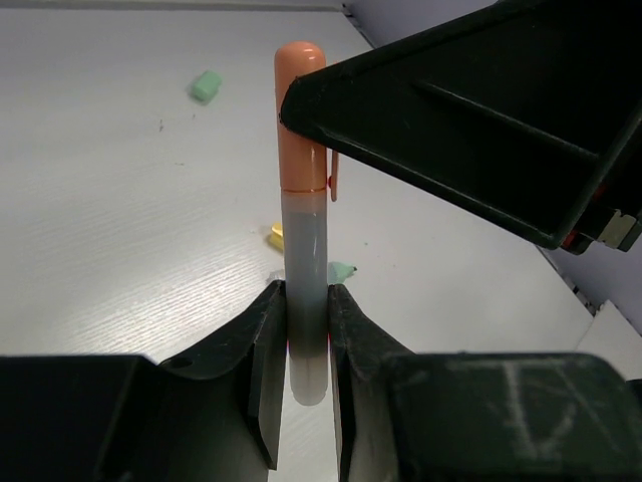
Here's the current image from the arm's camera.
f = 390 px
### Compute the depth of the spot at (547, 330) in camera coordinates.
Roughly 54.6 cm from the viewpoint.

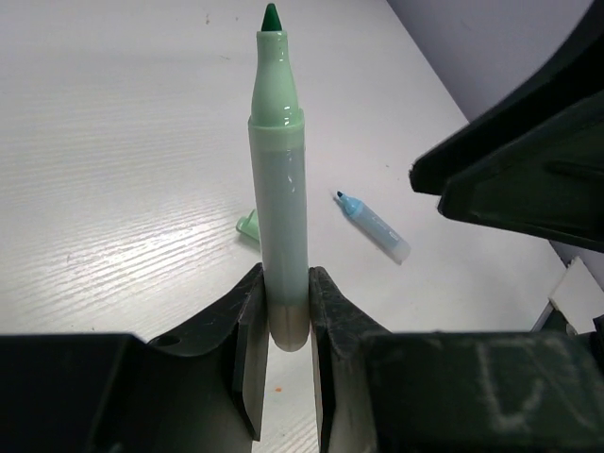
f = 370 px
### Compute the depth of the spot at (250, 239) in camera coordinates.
Roughly 31.4 cm from the viewpoint.

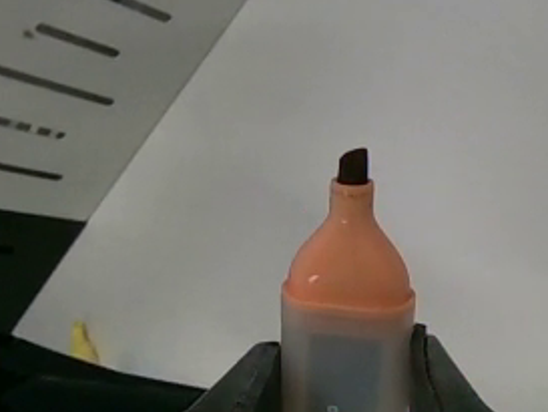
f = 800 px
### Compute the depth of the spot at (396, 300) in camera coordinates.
Roughly 13.1 cm from the viewpoint.

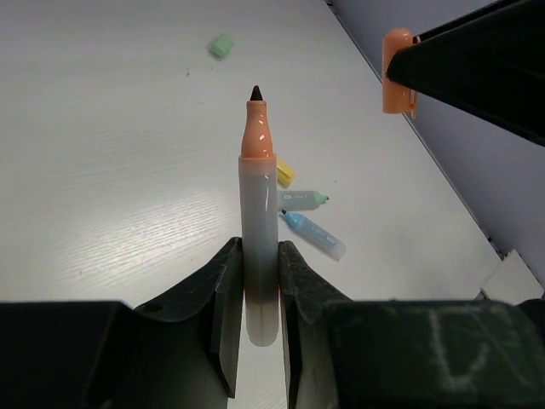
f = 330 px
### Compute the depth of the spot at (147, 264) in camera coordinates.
Roughly 33.0 cm from the viewpoint.

